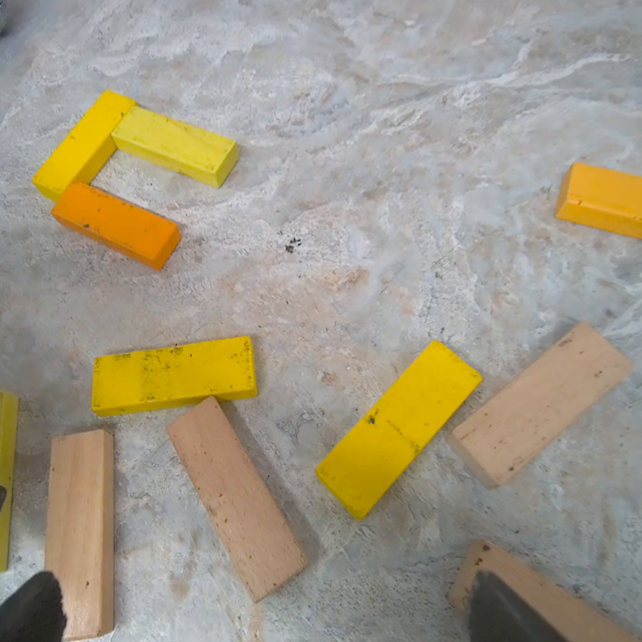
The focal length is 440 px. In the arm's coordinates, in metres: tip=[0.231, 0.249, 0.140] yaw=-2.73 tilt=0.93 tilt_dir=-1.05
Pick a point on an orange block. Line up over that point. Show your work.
Orange block: pixel (125, 227)
Spot straight below the gripper: (296, 583)
Offset right in the image ≈ -0.104 m
Offset up in the image ≈ 0.191 m
Image right, in the arm's axes = (cos(yaw), sin(yaw)) = (cos(-2.73), sin(-2.73)) = (-0.916, -0.400)
Image up, in the arm's axes = (-sin(yaw), cos(yaw)) = (0.400, -0.916)
Move = offset right * image right + offset up * image up = -0.104 * (-0.916, -0.400) + 0.191 * (0.400, -0.916) = (0.172, -0.133) m
Goal = tip + move = (0.231, 0.249) + (0.172, -0.133) = (0.403, 0.116) m
Distance to move = sqrt(0.172^2 + (-0.133)^2) = 0.217 m
Lined up before the move (within 0.02 m)? 0.217 >= 0.02, so no
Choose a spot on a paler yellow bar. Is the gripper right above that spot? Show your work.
Paler yellow bar: pixel (142, 381)
Spot straight below the gripper: (296, 583)
Offset right in the image ≈ -0.081 m
Offset up in the image ≈ 0.091 m
Image right, in the arm's axes = (cos(yaw), sin(yaw)) = (cos(-2.73), sin(-2.73)) = (-0.916, -0.400)
Image up, in the arm's axes = (-sin(yaw), cos(yaw)) = (0.400, -0.916)
Move = offset right * image right + offset up * image up = -0.081 * (-0.916, -0.400) + 0.091 * (0.400, -0.916) = (0.111, -0.051) m
Goal = tip + move = (0.231, 0.249) + (0.111, -0.051) = (0.342, 0.198) m
Distance to move = sqrt(0.111^2 + (-0.051)^2) = 0.122 m
Lined up (within 0.02 m)? 0.122 >= 0.02, so no
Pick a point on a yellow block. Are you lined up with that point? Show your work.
Yellow block: pixel (415, 408)
Spot straight below the gripper: (296, 583)
Offset right in the image ≈ 0.062 m
Offset up in the image ≈ 0.071 m
Image right, in the arm's axes = (cos(yaw), sin(yaw)) = (cos(-2.73), sin(-2.73)) = (-0.916, -0.400)
Image up, in the arm's axes = (-sin(yaw), cos(yaw)) = (0.400, -0.916)
Move = offset right * image right + offset up * image up = 0.062 * (-0.916, -0.400) + 0.071 * (0.400, -0.916) = (-0.028, -0.090) m
Goal = tip + move = (0.231, 0.249) + (-0.028, -0.090) = (0.203, 0.159) m
Distance to move = sqrt((-0.028)^2 + (-0.090)^2) = 0.094 m
Lined up (within 0.02 m)? 0.094 >= 0.02, so no
